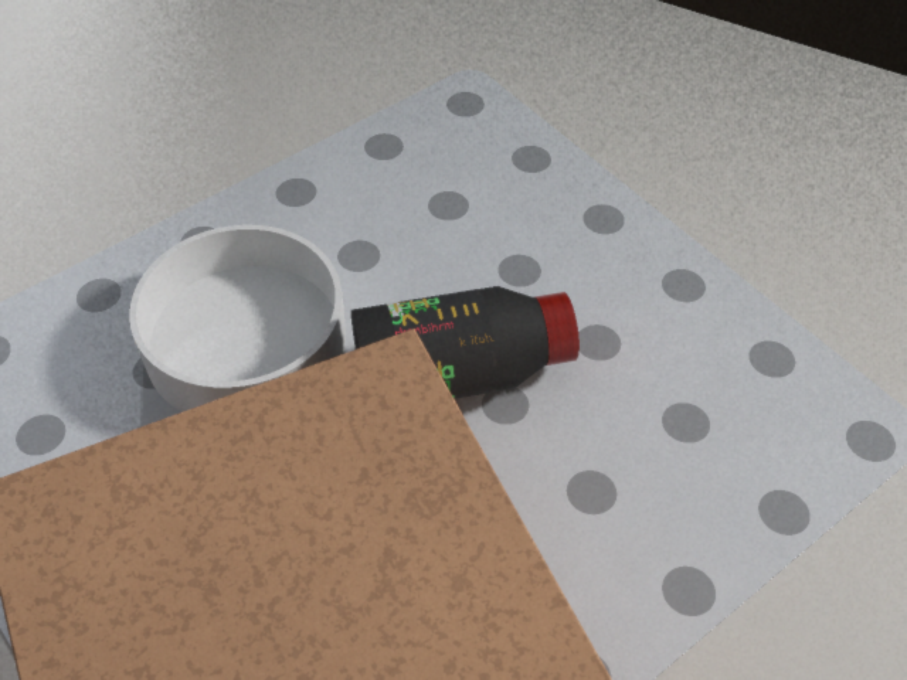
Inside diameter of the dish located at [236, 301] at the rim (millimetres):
84
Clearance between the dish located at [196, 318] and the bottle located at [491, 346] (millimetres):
4
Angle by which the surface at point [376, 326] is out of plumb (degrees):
90
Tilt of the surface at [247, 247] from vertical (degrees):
0
